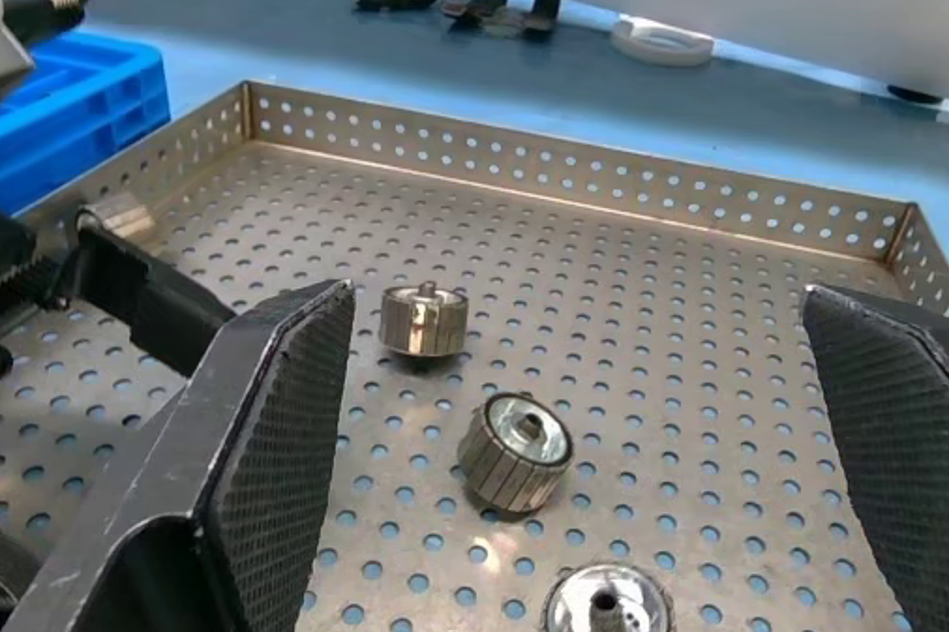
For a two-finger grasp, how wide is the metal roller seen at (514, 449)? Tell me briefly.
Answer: Just about 0.034 m.
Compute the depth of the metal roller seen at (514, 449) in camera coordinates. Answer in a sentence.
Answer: I'd say 0.237 m.
